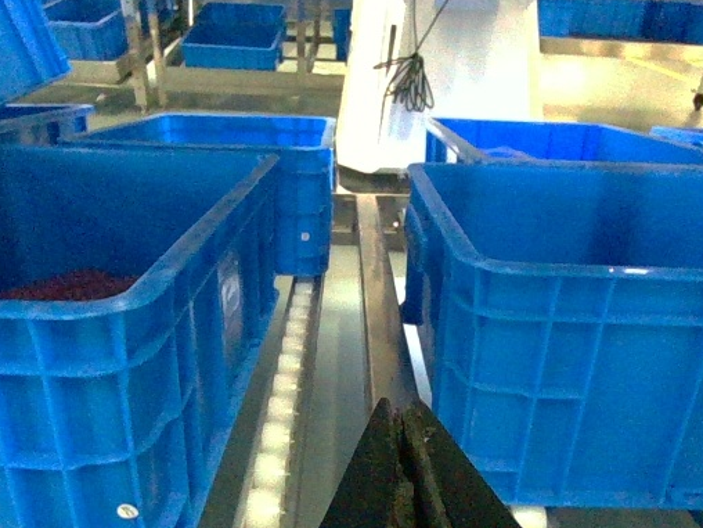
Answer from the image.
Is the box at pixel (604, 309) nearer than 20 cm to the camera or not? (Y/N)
N
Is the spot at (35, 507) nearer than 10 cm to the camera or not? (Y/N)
N
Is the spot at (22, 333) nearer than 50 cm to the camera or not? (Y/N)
Y
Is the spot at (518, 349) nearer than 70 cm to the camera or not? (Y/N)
Y
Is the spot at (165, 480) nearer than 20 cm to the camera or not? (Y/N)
N
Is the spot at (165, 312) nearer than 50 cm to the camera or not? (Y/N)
Y
